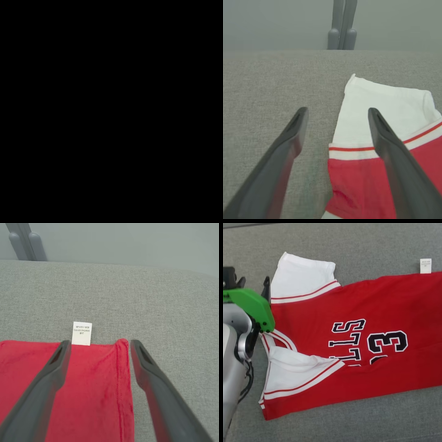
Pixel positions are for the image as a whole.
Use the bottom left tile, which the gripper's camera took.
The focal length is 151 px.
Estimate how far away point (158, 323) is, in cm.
24.4
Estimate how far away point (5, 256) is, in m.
0.592
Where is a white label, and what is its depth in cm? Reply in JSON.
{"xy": [81, 333], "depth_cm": 21.1}
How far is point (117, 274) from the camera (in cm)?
29.2
